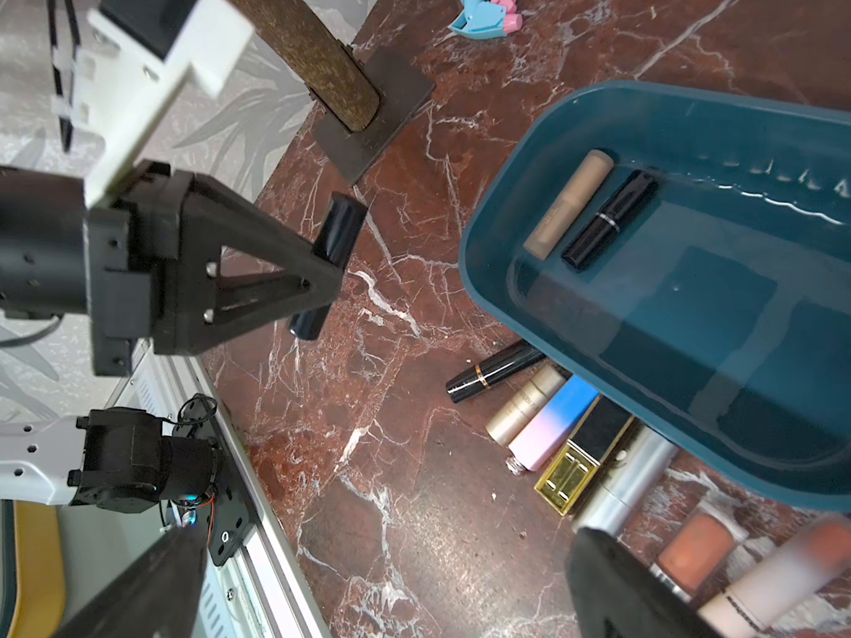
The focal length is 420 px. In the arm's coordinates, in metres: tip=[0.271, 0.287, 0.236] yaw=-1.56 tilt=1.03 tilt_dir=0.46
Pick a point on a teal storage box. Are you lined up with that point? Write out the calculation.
Teal storage box: at (777, 316)
Spot straight below the gripper: (598, 522)
Offset right in the image ≈ 0.115 m
Offset up in the image ≈ 0.103 m
Image right, in the arm's axes = (cos(yaw), sin(yaw)) = (cos(-1.56), sin(-1.56)) = (0.011, -1.000)
Image up, in the arm's axes = (-sin(yaw), cos(yaw)) = (1.000, 0.011)
Move = offset right × image right + offset up × image up = 0.115 × (0.011, -1.000) + 0.103 × (1.000, 0.011) = (0.104, -0.114) m
New position = tip + move = (0.271, 0.287) + (0.104, -0.114) = (0.375, 0.173) m
Distance to move = √(0.104² + (-0.114)²) = 0.154 m
Lined up (within 0.02 m)? 0.154 ≥ 0.02, so no
